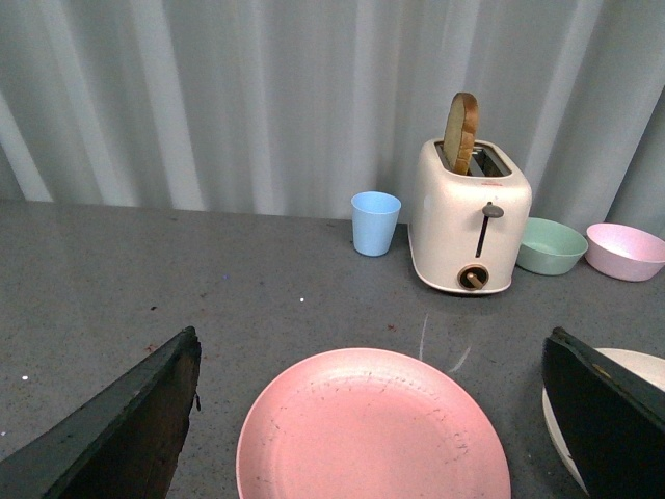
**Question:** Which one is closer up, point (213, 352) or the pink plate at (374, 430)?
**Answer:** the pink plate at (374, 430)

**Question:** Do you have the table in sight? Answer yes or no.
**Answer:** yes

